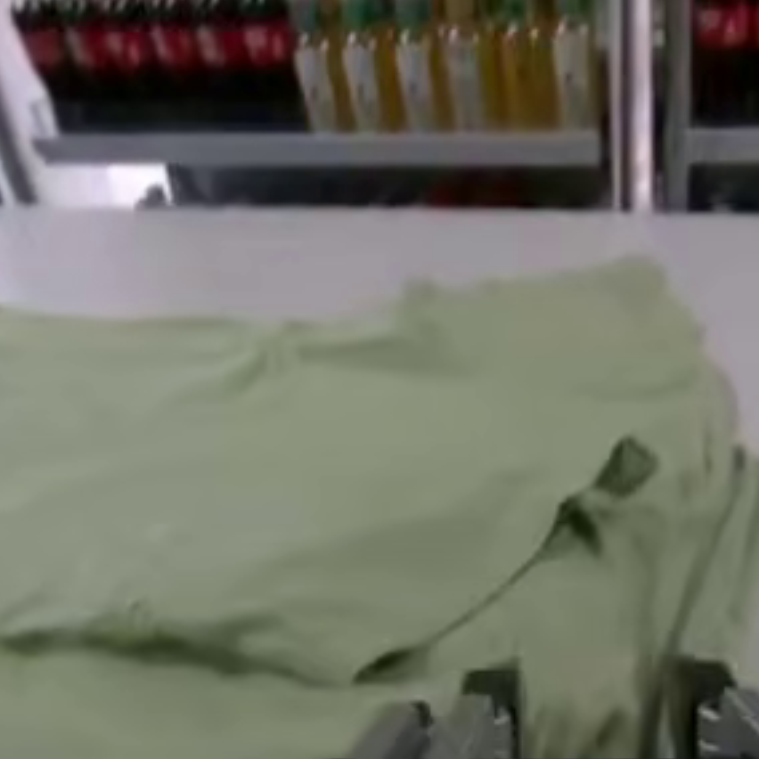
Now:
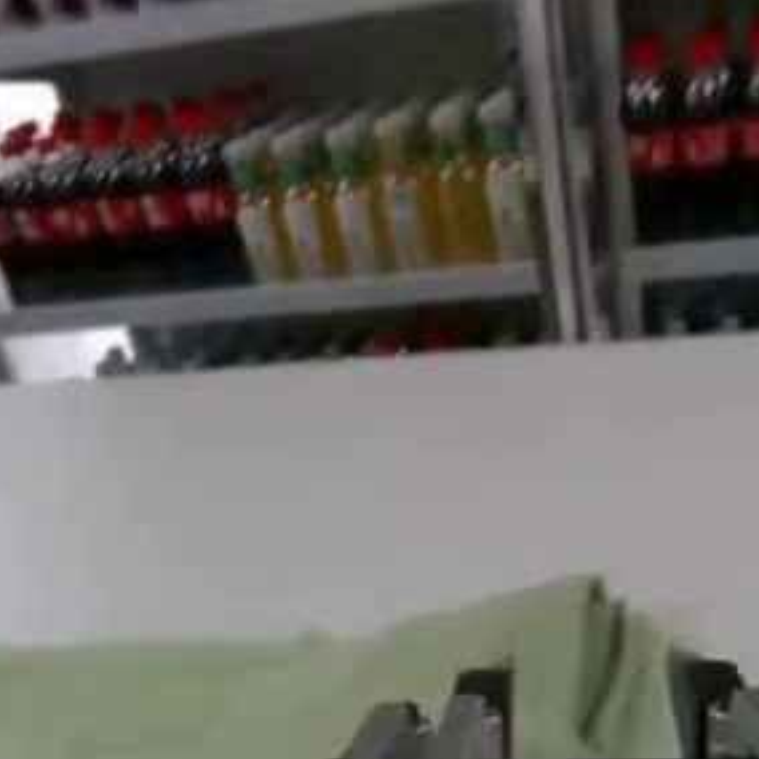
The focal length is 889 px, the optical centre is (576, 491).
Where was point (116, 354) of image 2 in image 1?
[158, 192]
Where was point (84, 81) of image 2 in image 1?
out of view
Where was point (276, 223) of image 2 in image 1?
[334, 68]
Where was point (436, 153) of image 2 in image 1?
[503, 9]
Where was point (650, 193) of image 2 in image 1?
[713, 72]
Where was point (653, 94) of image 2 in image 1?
out of view
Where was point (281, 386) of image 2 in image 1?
[363, 230]
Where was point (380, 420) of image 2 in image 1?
[465, 270]
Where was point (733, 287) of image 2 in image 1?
out of view
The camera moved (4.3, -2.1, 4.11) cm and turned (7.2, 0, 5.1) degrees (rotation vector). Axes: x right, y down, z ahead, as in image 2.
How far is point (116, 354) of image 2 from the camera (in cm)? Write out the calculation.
In image 1: (158, 192)
Lens distortion: small
Without the rotation = (158, 192) rotated by (-7.2, 0, -5.1) degrees = (152, 348)
Shift in x = 152 - 116 = 36 px
Pixels from centre = 152 - 576 = -424 px
Depth = (focal length * move right - pixels from centre * move ahead) / shift = (889 * 4.3 - (-424) * 4.11) / 36 = (3822.7 - (-1742.64)) / 36 = 5565.34 / 36 = 154.6 cm
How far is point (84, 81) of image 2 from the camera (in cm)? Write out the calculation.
In image 1: out of view, so can't triangulate
Depth by eye ~ 151.1 cm
